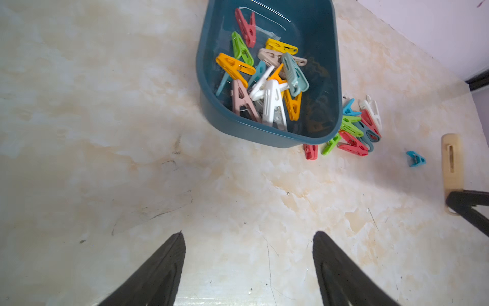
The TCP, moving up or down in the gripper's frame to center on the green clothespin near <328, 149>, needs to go 2.6 cm down.
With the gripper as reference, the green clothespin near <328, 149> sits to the right.
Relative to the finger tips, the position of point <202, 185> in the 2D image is higher.
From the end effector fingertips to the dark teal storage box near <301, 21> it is 32.0 cm.
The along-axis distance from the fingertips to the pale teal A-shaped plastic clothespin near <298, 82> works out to 18.3 cm.
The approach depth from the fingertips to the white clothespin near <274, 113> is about 13.3 cm.
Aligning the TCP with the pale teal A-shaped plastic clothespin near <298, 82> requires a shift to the right.
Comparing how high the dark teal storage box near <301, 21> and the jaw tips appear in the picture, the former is higher.
